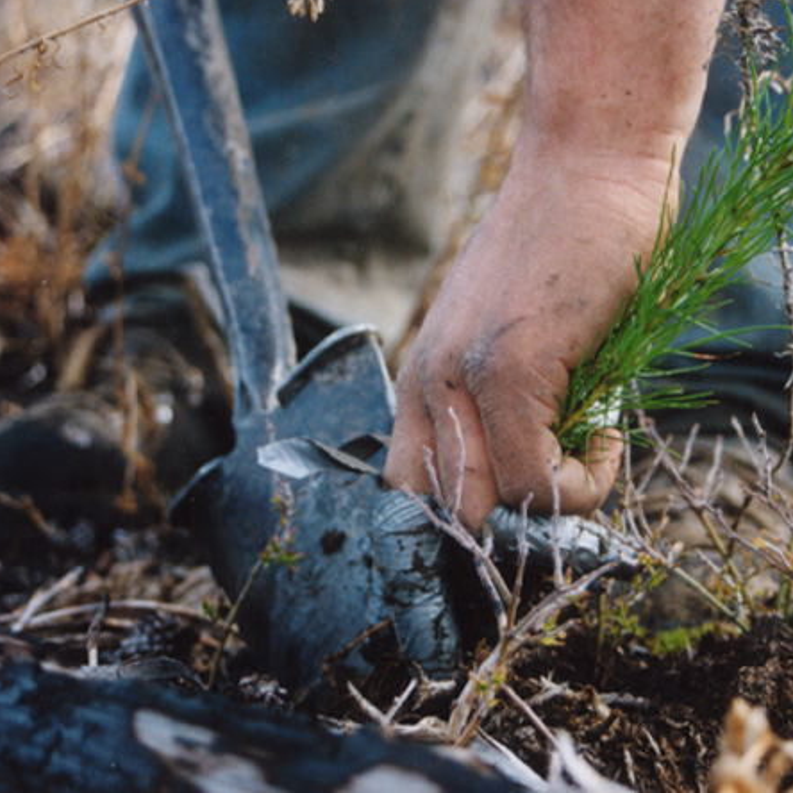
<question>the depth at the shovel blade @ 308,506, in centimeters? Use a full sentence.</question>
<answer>From where the picture was taken, the shovel blade @ 308,506 is about 54.2 cm away.</answer>
